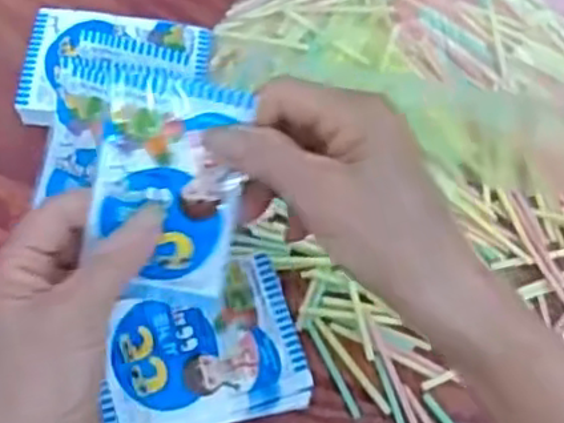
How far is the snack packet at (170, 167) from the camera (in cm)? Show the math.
Opposite edges: (183, 77), (147, 287)
Real span ≈ 9.6 cm
Span in the image = sqrt((183 - 147)^2 + (287 - 77)^2) = 213 px
Focal length ≈ 800 px
Distance from the camera = focal length * real span / span in the image = 800 * 9.6 / 213 = 36.1 cm
